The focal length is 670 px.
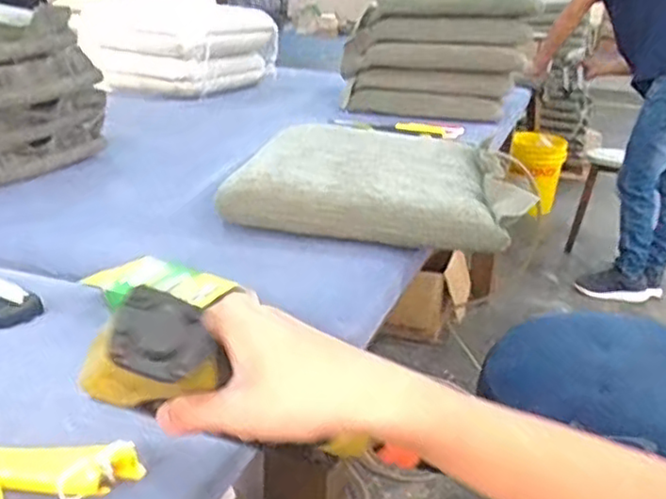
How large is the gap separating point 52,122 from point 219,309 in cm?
87.6

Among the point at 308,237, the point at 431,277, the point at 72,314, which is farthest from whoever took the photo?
the point at 431,277

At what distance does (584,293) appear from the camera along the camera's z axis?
8.974ft

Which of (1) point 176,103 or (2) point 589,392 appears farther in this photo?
(1) point 176,103

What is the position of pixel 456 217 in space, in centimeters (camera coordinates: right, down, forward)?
(15.6, -4.0, 84.6)

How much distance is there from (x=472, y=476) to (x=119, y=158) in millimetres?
1001

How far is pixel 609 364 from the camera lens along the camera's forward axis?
0.984 m

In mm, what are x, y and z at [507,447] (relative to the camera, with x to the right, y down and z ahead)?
(91, 103, 348)

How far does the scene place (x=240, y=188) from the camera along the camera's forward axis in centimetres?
87.6

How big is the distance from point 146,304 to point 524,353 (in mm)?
805

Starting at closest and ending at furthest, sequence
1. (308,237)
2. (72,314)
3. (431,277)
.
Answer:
(72,314), (308,237), (431,277)

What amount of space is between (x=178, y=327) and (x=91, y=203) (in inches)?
28.55

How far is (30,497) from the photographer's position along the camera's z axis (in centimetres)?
44.1

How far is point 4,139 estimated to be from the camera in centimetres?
102.8

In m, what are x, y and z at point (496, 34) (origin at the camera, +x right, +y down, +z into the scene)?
(0.441, -0.579, 1.796)

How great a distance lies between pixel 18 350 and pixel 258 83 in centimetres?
171.6

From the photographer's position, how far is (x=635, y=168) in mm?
2559

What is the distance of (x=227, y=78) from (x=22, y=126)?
1.024 metres

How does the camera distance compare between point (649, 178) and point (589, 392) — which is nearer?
point (589, 392)

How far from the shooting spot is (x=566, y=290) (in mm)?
2710

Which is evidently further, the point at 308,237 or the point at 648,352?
the point at 648,352

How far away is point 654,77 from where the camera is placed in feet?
8.555

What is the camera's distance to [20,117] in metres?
1.049
